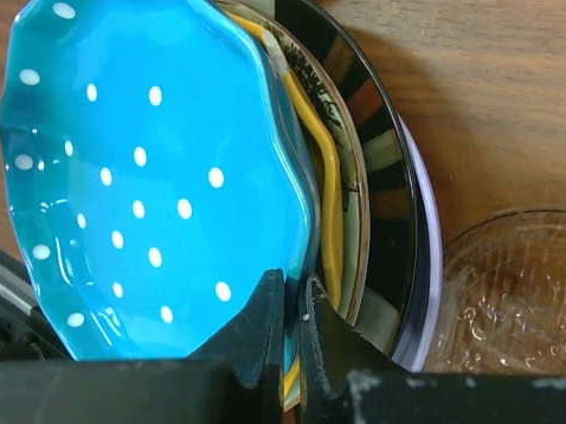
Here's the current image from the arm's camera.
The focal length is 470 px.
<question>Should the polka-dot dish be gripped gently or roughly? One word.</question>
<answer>Gently</answer>
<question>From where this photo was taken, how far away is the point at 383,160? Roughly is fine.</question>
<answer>About 15 cm.</answer>
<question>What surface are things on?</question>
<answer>They are on a brown wood-grain surface.</answer>
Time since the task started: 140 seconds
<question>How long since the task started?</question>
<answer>The task started 140 seconds ago.</answer>
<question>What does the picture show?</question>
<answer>A black gripper is at the edge of a blue dish with white dots, which sits on top of a stack of other dishes beside a clear, textured dish.</answer>
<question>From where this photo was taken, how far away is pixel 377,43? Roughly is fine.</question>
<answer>About 23 cm.</answer>
